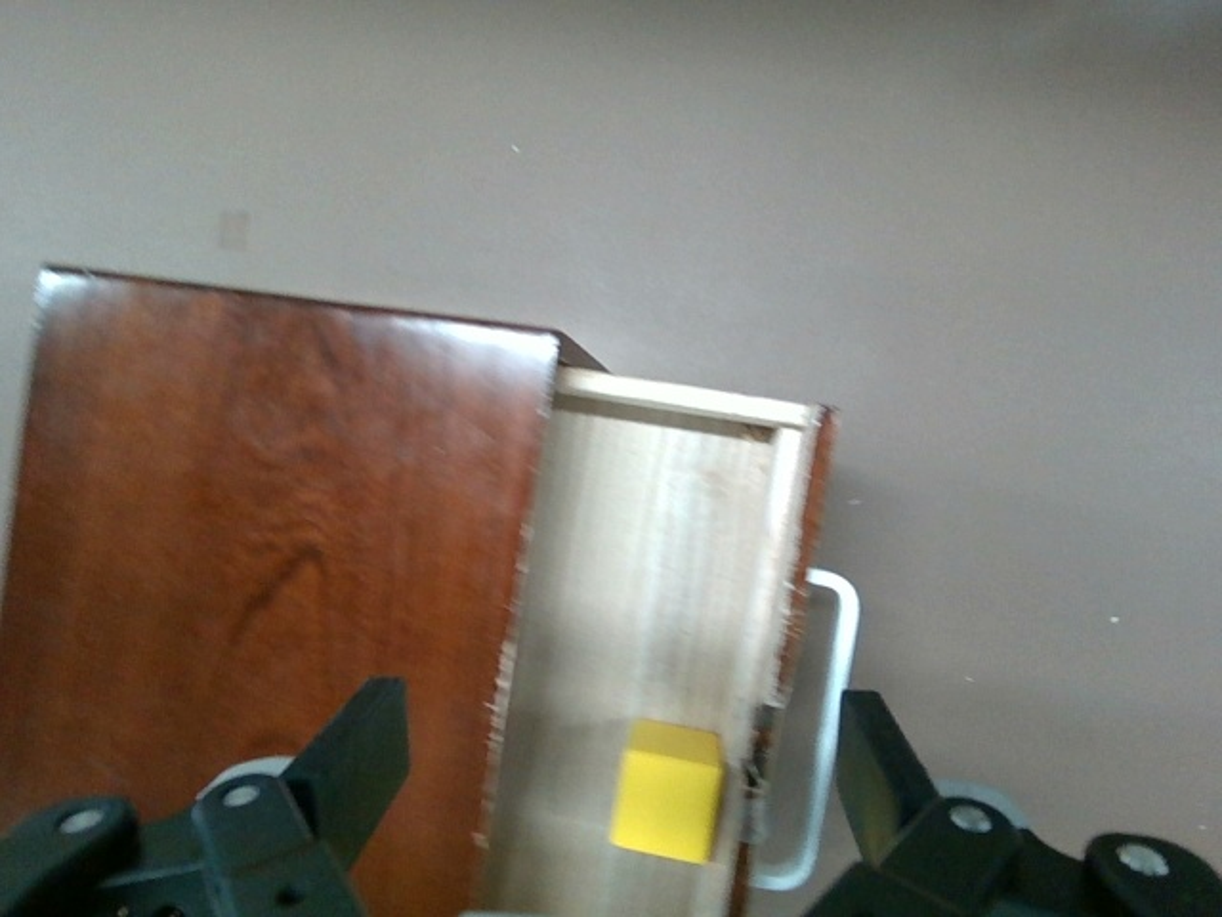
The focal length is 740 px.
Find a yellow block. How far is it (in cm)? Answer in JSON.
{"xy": [669, 801], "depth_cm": 33.8}
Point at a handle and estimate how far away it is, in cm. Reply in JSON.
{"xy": [770, 877], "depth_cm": 52.6}
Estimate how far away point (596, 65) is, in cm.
53.4
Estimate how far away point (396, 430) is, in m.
0.337
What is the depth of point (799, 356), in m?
0.519
